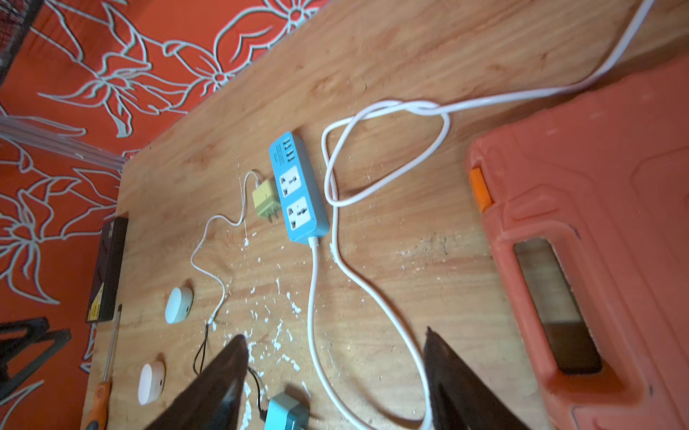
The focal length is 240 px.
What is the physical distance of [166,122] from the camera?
687 mm

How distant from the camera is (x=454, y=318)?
0.24 metres

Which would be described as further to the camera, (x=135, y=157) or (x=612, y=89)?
(x=135, y=157)

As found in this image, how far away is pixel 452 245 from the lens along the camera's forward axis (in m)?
0.25

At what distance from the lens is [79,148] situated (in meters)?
0.71

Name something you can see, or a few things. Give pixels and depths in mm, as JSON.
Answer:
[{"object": "blue power strip", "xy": [298, 188], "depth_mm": 338}]

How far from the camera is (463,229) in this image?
0.821 feet

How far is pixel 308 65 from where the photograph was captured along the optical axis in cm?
43.0

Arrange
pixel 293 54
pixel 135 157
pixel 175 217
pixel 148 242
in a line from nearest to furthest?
pixel 293 54 < pixel 175 217 < pixel 148 242 < pixel 135 157

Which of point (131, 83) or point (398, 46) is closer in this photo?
point (398, 46)

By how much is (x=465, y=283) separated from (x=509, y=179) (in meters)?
0.10

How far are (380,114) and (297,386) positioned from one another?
0.35 m

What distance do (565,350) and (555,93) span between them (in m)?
0.21

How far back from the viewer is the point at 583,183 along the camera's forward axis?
16.7 centimetres

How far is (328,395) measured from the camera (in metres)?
0.26

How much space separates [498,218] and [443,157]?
107mm

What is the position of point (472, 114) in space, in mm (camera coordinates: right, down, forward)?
(152, -100, 270)

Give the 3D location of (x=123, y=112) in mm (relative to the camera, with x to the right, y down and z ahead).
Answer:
(-566, -240, 638)
